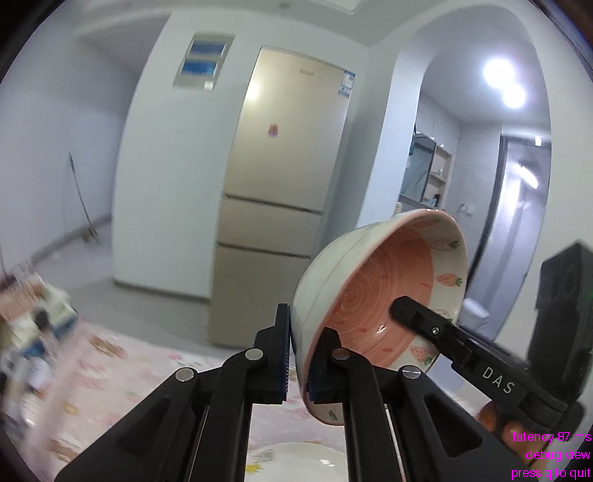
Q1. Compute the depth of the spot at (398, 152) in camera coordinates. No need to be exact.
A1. ~1.2 m

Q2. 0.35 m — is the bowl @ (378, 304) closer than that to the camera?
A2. yep

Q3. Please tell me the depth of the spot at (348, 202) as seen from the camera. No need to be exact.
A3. ~1.5 m

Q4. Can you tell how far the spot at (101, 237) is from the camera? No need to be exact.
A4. ~2.2 m

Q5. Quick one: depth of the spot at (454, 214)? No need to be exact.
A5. ~1.8 m

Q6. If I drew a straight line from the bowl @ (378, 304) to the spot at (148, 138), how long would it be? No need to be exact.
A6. ~1.8 m

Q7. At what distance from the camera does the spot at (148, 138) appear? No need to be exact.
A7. ~1.2 m

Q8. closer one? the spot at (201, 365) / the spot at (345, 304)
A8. the spot at (345, 304)

